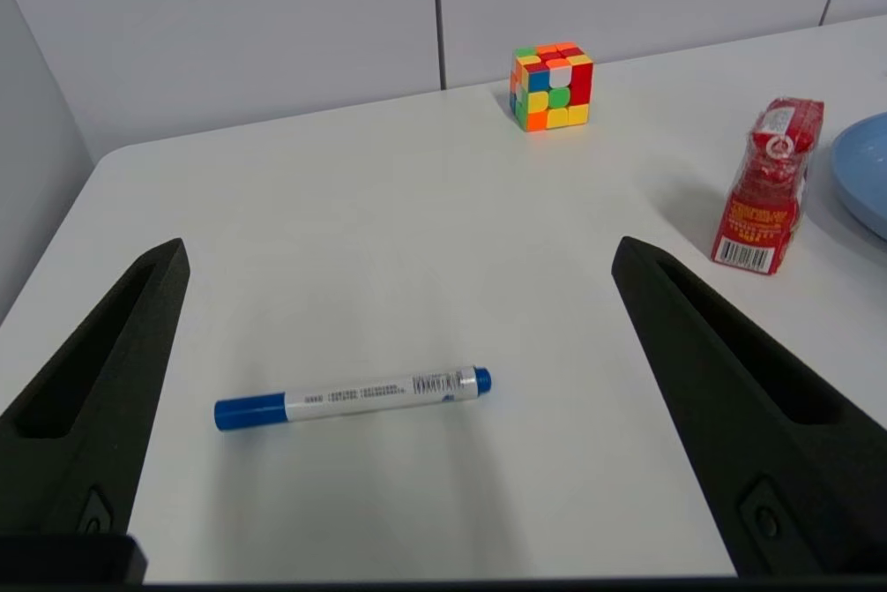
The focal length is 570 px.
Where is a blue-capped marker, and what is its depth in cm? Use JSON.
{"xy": [353, 395], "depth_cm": 29.2}
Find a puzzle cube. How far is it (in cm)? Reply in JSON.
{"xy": [553, 86], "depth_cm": 48.2}
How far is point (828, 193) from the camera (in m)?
0.38
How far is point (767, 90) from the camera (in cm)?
50.8
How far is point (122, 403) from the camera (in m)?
0.09
